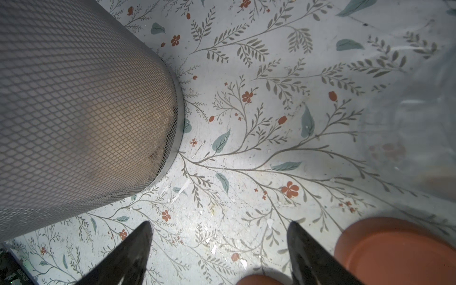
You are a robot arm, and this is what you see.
Query: How far ahead along the tool axis is the terracotta lid near <388, 251> from the TCP?
Result: 1.0 centimetres
Query: Which vertical way does the arm shift, in its camera's picture, to aim straight at the terracotta lid near <388, 251>?
(A) down (B) up
Result: A
Query: For alignment with the terracotta lid near <388, 251>, would you move the gripper left or right?
(A) left (B) right
Result: B
